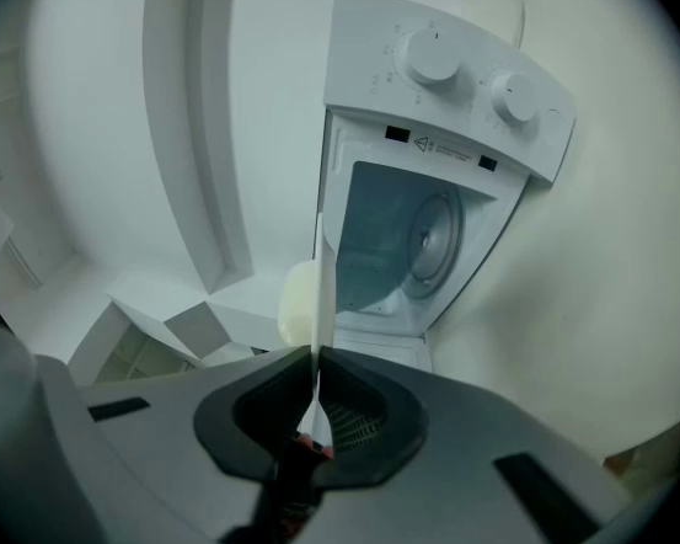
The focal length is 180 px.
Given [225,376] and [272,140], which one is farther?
[272,140]

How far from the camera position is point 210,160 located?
44.7 centimetres

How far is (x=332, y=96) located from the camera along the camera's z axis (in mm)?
103

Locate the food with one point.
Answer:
(296, 299)

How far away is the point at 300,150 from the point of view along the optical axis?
1.426ft

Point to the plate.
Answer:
(321, 282)

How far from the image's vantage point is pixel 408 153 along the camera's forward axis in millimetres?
156

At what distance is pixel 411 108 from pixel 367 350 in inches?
13.92

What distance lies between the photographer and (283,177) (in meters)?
0.490

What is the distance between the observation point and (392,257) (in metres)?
0.537

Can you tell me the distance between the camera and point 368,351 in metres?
0.337

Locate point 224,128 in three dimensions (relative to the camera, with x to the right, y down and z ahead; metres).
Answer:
(-0.323, -0.408, 0.383)

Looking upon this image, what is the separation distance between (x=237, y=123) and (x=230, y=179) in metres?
0.177

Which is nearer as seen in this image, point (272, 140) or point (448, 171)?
point (448, 171)

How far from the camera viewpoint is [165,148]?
309 mm

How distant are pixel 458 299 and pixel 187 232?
2.502ft

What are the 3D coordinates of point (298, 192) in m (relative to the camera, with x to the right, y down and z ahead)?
(-0.124, -0.240, 0.521)

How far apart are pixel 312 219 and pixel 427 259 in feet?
1.247

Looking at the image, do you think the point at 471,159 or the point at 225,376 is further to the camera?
the point at 471,159
